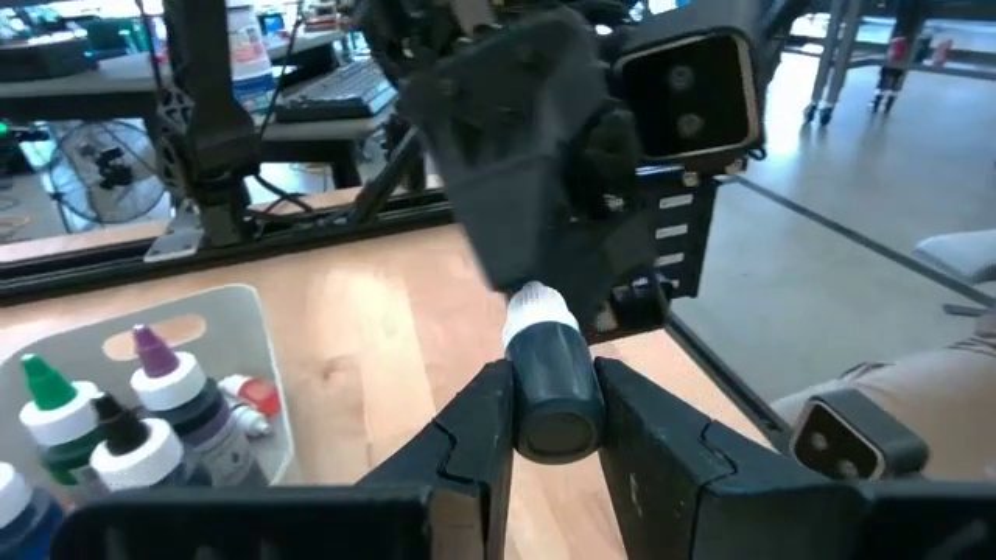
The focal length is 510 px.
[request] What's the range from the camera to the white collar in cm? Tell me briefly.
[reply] 11.1cm from the camera.
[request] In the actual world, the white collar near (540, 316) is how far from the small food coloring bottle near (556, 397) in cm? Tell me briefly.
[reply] roughly 2.4cm
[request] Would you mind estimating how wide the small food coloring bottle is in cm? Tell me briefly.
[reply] Looks like 1.6cm.
